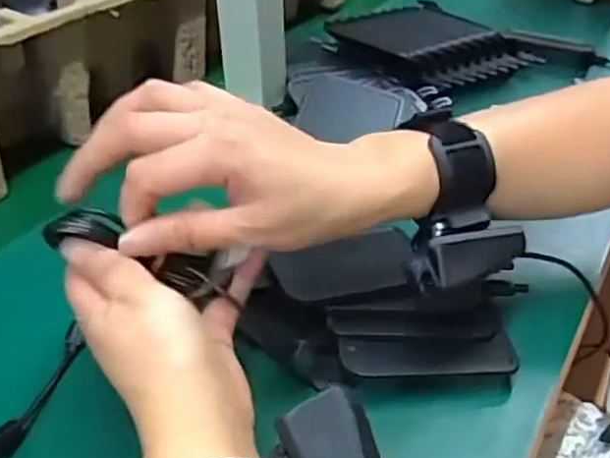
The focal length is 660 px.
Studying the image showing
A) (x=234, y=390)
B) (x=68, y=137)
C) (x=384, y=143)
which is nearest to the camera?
(x=234, y=390)

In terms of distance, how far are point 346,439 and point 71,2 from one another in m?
0.40

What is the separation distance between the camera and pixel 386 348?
1.194ft

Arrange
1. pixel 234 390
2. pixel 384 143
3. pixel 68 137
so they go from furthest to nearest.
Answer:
pixel 68 137, pixel 384 143, pixel 234 390

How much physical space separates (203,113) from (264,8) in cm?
29.7

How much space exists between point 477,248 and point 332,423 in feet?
0.44

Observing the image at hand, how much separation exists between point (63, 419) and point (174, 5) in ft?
1.26

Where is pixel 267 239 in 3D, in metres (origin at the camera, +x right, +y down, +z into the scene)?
(-0.016, 0.005, 0.320)

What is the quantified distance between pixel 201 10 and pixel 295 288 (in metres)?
0.34

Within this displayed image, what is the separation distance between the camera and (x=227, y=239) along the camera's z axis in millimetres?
321

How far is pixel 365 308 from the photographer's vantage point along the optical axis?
1.252ft

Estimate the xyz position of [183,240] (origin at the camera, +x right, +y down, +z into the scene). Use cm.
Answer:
(-5.4, 0.6, 32.1)

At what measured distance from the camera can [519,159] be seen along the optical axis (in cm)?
35.3

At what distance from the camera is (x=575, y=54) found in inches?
26.37

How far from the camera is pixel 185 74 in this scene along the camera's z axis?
2.079ft

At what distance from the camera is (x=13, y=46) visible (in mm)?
476

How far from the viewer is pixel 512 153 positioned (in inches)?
13.87

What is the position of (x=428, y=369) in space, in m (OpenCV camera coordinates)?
(0.068, 0.076, 0.350)

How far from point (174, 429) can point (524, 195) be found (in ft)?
0.73

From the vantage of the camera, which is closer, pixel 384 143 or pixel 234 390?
pixel 234 390

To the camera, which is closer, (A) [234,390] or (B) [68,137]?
(A) [234,390]

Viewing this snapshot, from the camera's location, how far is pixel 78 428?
356 mm
